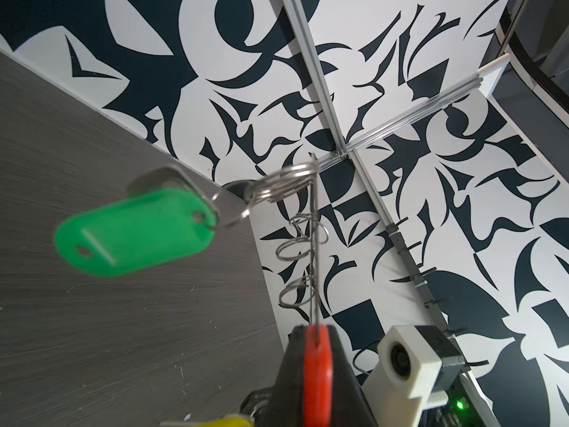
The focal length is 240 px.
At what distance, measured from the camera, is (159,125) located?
1.909ft

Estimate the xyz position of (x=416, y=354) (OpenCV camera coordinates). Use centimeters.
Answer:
(8.4, 8.3, 14.5)

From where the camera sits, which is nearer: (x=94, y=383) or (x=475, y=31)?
(x=94, y=383)

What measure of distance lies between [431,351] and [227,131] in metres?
0.64

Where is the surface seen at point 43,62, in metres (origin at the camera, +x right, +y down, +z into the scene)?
(-0.382, -0.227, 0.424)

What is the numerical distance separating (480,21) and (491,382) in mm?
890

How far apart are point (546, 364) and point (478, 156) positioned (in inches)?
21.77

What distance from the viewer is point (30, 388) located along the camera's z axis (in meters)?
0.27

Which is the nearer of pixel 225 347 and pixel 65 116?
pixel 65 116

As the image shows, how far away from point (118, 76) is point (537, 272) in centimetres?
106.7

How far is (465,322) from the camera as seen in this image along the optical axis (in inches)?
24.09

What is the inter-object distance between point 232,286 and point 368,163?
23.43 inches

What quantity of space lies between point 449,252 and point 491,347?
0.800 ft

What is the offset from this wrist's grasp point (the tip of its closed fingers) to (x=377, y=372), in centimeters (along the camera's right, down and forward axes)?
(6.5, 7.1, 9.2)

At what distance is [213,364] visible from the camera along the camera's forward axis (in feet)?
1.56

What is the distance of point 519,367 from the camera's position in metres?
0.55

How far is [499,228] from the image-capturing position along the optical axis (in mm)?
630

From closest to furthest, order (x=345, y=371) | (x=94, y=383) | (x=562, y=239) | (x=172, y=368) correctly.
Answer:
(x=345, y=371), (x=94, y=383), (x=172, y=368), (x=562, y=239)

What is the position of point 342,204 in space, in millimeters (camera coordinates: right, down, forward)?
(215, -33, 841)

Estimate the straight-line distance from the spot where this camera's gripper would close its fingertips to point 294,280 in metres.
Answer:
0.77

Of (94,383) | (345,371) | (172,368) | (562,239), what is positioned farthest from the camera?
(562,239)

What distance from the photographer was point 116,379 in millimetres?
333

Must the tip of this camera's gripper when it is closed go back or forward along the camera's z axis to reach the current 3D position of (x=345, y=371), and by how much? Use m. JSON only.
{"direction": "back", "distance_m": 0.027}

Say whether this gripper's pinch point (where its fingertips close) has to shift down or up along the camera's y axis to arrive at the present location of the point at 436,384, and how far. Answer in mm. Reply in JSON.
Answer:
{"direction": "down", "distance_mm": 61}

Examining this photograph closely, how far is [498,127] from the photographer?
696 millimetres

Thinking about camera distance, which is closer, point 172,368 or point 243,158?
point 172,368

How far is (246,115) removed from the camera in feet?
2.08
